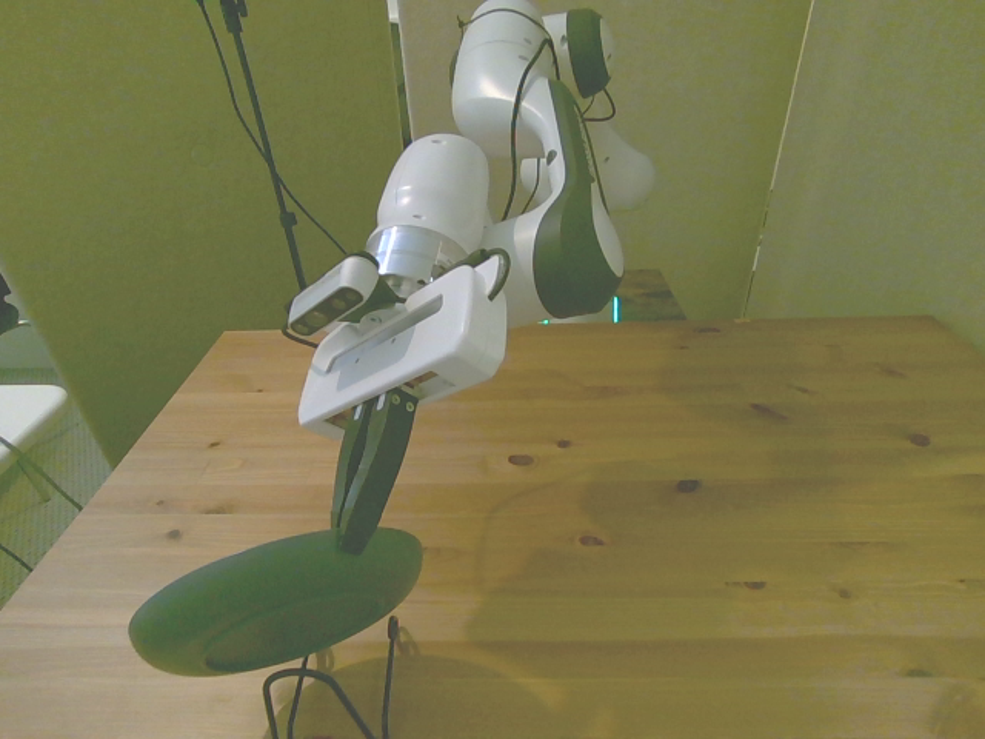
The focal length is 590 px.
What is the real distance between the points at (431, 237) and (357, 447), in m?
0.16
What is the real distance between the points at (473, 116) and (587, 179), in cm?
15.3
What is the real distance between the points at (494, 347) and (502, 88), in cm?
34.8
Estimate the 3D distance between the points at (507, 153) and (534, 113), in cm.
7.0
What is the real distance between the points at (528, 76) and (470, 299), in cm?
34.1
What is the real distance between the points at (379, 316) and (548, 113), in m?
0.28
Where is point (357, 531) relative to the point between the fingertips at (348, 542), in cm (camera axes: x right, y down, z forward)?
0.7, -0.8, -0.4
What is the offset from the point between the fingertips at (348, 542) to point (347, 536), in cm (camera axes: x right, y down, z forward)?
0.1, -0.6, -0.9
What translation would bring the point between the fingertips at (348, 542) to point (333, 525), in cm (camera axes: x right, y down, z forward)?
-0.9, -1.0, 0.0
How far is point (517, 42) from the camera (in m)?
0.60
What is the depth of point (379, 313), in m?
0.42
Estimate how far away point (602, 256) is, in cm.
48.7
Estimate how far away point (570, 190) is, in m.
0.52
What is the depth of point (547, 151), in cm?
54.7
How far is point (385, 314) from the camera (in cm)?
41.6
